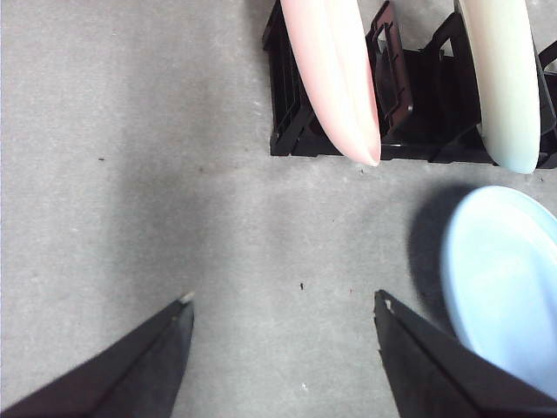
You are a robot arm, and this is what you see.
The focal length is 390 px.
The spot at pixel (521, 212) sits 390 mm from the camera.
The distance separating the spot at pixel (101, 239) and the blue plate at (500, 269) is roughly 344 mm.
The estimated depth of the blue plate at (500, 269) from the camera is 369 mm.
The depth of the spot at pixel (57, 262) is 268 mm.
Depth-wise, of the spot at pixel (117, 69) and the spot at pixel (496, 258), the nearer is the spot at pixel (117, 69).
The distance between the lens and the spot at pixel (533, 256) is 385 mm.
In camera coordinates, the spot at pixel (252, 52) has a depth of 365 mm.
